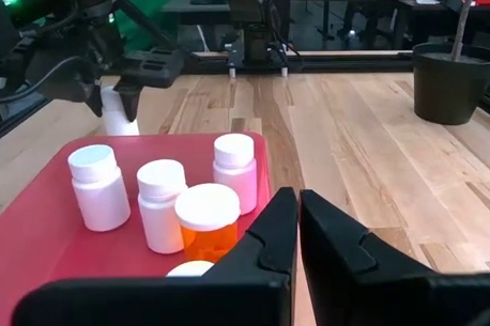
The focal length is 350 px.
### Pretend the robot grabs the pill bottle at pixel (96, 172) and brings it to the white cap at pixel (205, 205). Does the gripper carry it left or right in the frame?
right

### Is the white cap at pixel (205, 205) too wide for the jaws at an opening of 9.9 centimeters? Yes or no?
No

